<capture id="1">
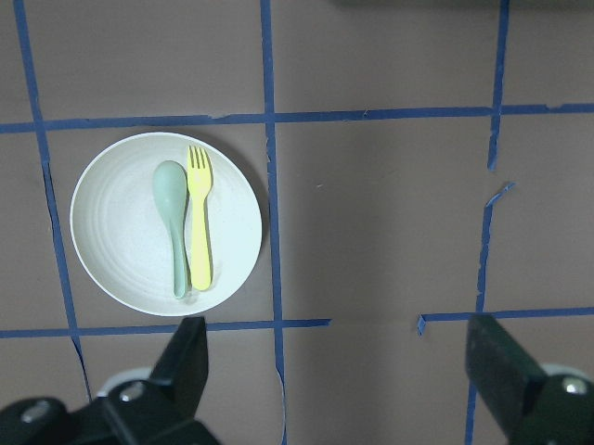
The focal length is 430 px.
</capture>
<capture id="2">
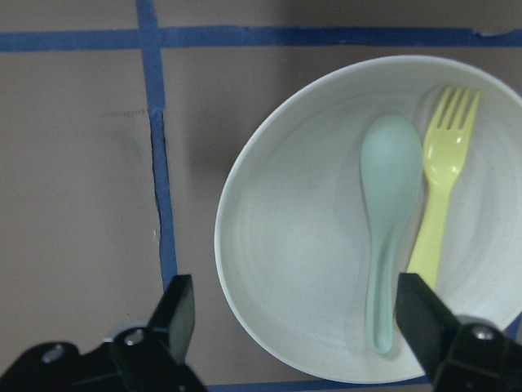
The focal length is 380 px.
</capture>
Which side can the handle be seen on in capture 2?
Right.
